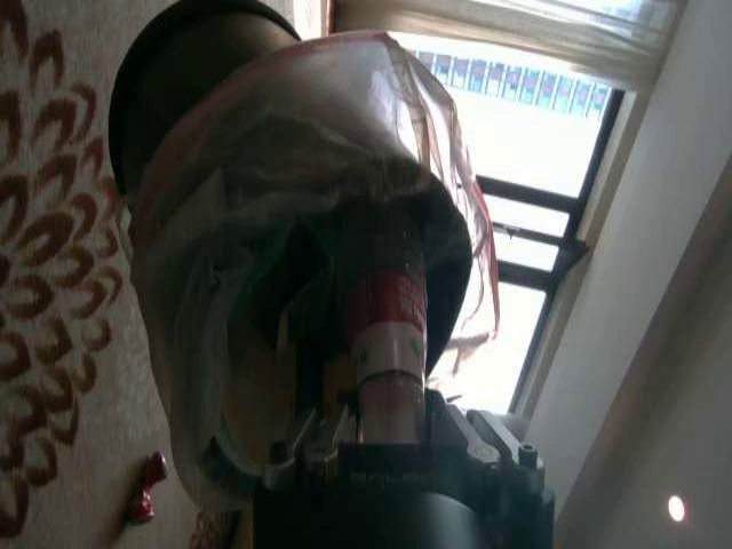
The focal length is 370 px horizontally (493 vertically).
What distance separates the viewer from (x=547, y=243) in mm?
3108

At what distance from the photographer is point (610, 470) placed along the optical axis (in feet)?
8.87

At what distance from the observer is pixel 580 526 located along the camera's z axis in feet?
9.65

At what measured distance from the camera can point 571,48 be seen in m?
2.62

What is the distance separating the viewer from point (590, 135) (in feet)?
9.91

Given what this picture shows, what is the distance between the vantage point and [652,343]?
91.40 inches

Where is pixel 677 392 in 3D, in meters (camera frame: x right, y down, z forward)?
(1.895, 0.532, 2.251)

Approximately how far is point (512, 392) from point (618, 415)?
1536 millimetres

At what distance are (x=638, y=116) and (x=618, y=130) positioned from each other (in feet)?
0.55

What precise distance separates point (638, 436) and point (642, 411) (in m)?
0.13

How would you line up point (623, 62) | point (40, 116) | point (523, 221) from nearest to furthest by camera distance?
point (40, 116), point (623, 62), point (523, 221)

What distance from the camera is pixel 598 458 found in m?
2.68

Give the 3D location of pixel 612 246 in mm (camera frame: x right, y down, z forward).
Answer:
(1845, -175, 2786)

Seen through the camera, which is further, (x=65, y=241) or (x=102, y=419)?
(x=102, y=419)

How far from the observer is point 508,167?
3164mm

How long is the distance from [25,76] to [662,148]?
3100 millimetres

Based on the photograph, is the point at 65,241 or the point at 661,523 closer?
the point at 65,241
